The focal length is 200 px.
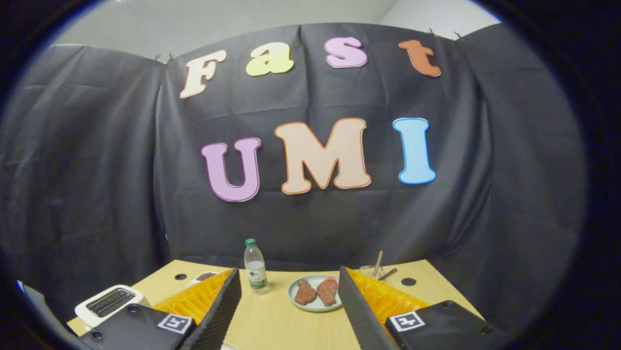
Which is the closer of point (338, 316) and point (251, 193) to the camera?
point (338, 316)

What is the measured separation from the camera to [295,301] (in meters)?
0.494

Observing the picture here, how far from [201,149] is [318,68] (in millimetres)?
717

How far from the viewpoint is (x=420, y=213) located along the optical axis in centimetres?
77.6

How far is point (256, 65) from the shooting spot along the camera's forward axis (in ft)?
2.914

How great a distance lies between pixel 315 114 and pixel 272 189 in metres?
0.411

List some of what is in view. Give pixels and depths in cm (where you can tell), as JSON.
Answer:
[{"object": "tabletop", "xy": [277, 335], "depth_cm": 34.7}, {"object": "toaster", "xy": [109, 304]}]

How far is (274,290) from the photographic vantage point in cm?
58.0

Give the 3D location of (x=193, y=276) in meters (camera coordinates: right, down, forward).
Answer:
(-0.465, 0.455, 0.619)

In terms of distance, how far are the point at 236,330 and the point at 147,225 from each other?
76.3 centimetres

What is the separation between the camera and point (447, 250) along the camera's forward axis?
2.448ft

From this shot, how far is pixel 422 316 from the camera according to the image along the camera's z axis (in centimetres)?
6.0

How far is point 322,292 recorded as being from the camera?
1.771 ft

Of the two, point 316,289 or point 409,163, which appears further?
point 409,163

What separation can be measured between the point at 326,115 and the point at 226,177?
538mm

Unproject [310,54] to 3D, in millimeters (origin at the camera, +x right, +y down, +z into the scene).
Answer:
(17, -702, 862)

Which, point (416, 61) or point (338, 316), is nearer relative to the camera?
point (338, 316)

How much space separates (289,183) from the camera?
2.755ft
